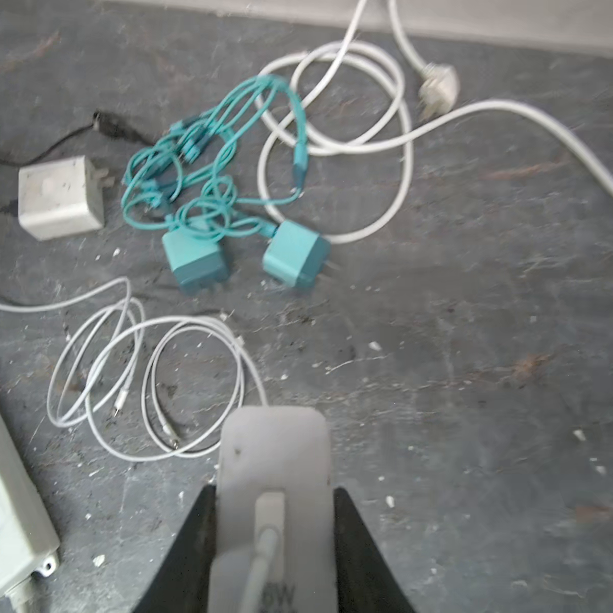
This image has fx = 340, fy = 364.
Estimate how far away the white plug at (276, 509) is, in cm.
8.3
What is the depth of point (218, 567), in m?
0.080
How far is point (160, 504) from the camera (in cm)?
24.5
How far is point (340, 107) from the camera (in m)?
0.351
